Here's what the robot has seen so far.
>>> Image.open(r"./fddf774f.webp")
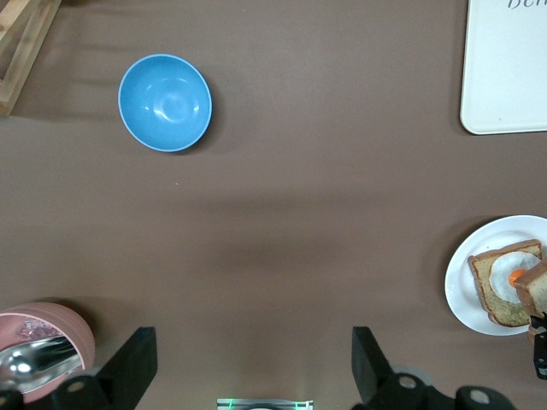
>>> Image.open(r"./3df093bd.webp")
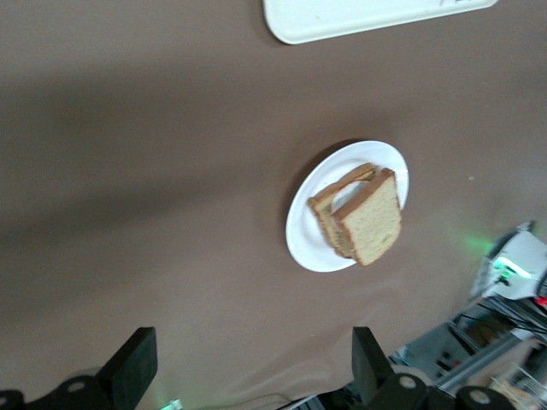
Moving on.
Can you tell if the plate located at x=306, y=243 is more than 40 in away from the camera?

no

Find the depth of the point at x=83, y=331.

16.5 in

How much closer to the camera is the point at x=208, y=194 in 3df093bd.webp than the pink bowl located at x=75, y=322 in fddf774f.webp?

6.7 in

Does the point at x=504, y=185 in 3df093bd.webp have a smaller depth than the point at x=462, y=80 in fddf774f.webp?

no

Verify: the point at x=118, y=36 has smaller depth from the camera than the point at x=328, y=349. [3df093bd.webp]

yes

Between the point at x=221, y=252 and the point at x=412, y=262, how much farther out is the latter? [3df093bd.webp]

10.1 in

